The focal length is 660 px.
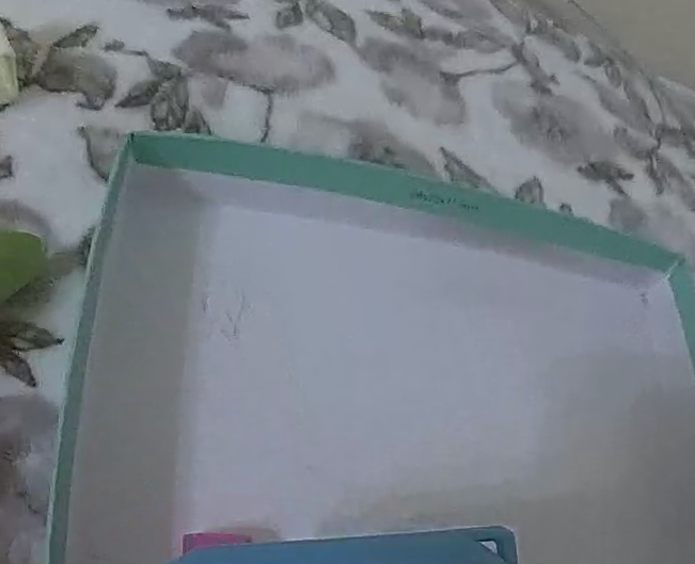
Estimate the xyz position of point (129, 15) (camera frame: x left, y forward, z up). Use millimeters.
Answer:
(99, 281, 130)

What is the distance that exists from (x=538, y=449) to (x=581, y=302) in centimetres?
7.4

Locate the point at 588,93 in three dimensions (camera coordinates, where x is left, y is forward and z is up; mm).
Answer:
(-144, 369, 120)

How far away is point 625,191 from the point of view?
0.33 m

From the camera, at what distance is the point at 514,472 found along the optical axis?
0.683ft

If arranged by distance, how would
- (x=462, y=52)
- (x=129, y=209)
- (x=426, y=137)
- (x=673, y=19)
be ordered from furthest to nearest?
(x=673, y=19)
(x=462, y=52)
(x=426, y=137)
(x=129, y=209)

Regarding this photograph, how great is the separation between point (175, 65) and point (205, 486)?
0.585 feet

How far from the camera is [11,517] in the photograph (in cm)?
15.5

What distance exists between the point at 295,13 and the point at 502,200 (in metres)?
0.16

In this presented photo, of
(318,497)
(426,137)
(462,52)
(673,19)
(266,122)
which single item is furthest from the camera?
(673,19)

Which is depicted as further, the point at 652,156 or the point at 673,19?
the point at 673,19

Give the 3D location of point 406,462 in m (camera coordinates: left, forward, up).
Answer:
(-0.019, 0.198, -0.056)

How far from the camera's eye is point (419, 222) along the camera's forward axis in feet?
0.80

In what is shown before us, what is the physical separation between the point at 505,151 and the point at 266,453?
193 mm

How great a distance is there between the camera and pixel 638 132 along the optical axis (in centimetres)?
36.7

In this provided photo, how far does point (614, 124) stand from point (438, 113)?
0.416 feet

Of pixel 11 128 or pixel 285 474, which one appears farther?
pixel 11 128

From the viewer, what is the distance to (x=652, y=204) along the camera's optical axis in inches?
12.93

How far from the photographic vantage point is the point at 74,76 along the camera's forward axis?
247 millimetres

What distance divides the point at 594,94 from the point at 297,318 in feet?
0.86

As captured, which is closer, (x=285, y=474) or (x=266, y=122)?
(x=285, y=474)

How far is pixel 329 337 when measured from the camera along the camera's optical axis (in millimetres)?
214

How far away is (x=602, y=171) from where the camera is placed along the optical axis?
0.33 m
